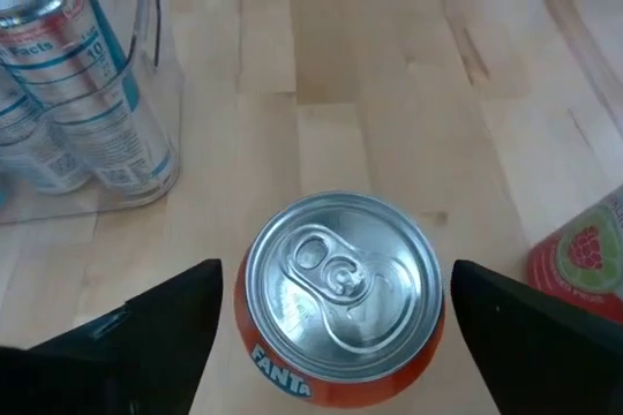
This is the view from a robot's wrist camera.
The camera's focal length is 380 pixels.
[request] Under the rule 'ignore the orange Fanta can at column 339, row 296 unless it is the farther of it and the red-and-white Spindrift can at column 605, row 259 from the lens', is the orange Fanta can at column 339, row 296 ignored?
[reply] yes
[request] Which direction should the red-and-white Spindrift can at column 605, row 259 be pushed, away from the camera or toward the camera, so it ends up the same distance from the lens as the orange Fanta can at column 339, row 296?
[reply] toward the camera
[request] Which way, rightward or leftward in the camera's view, must the orange Fanta can at column 339, row 296 be slid to knock into the red-and-white Spindrift can at column 605, row 259?
[reply] rightward
[request] Always grabbing the leftmost remaining item in view, which of the orange Fanta can at column 339, row 296 or the red-and-white Spindrift can at column 605, row 259 gets picked second?
[reply] the red-and-white Spindrift can
